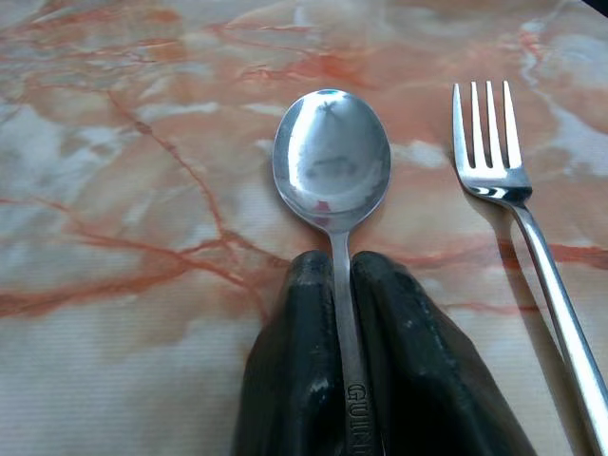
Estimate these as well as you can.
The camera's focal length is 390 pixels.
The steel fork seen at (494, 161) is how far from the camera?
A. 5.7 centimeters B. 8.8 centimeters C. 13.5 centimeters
C. 13.5 centimeters
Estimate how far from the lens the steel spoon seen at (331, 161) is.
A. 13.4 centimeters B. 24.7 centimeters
A. 13.4 centimeters
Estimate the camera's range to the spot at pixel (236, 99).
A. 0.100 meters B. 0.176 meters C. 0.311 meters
B. 0.176 meters
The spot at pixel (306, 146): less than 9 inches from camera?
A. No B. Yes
B. Yes
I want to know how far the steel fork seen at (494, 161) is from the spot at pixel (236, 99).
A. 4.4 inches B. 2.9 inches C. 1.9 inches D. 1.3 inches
A. 4.4 inches
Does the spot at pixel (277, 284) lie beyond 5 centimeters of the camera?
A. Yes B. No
A. Yes
